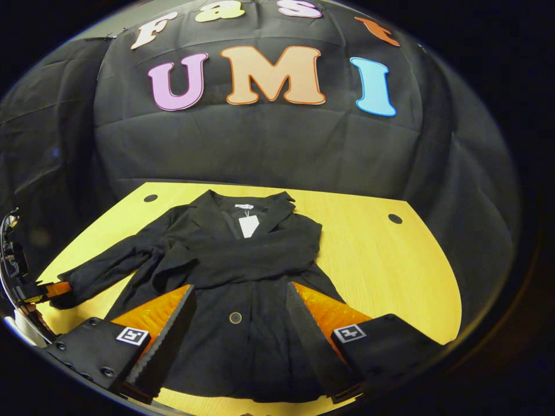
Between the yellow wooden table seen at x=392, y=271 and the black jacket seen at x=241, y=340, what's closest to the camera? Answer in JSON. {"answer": "black jacket"}
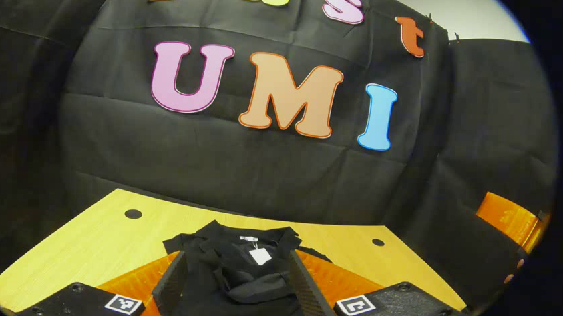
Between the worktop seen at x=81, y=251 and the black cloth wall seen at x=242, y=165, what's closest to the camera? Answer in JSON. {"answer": "worktop"}
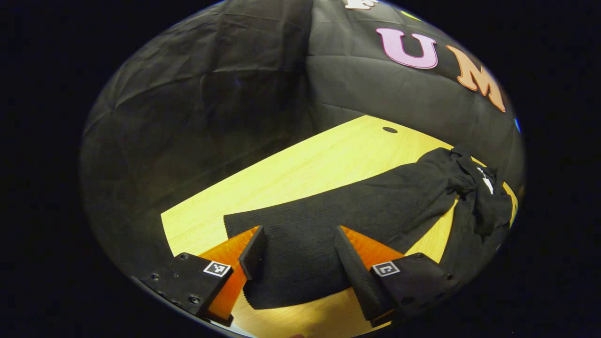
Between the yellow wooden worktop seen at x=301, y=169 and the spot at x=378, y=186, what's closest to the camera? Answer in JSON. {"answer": "spot at x=378, y=186"}
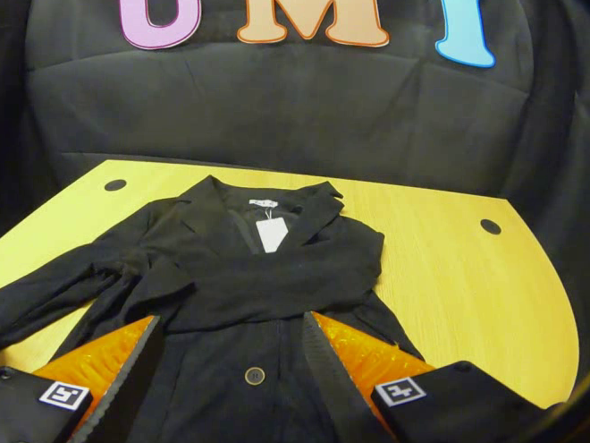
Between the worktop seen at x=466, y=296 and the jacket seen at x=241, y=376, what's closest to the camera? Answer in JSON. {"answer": "jacket"}
